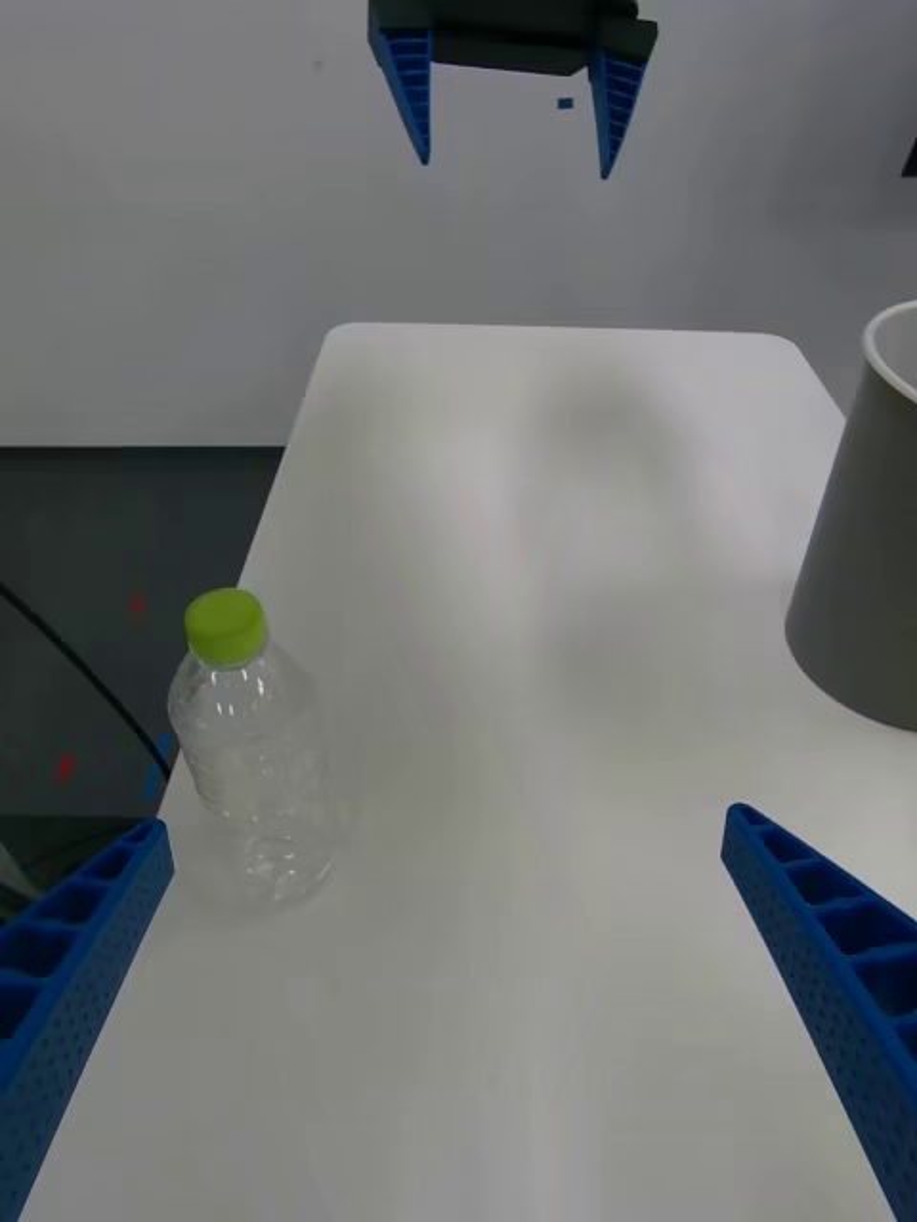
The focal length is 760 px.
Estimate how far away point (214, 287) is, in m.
1.713
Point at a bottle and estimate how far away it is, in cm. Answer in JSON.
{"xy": [249, 732], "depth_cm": 31.3}
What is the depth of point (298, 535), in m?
0.653
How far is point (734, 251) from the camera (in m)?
1.690
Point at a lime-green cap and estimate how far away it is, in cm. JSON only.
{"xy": [218, 625], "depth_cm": 29.4}
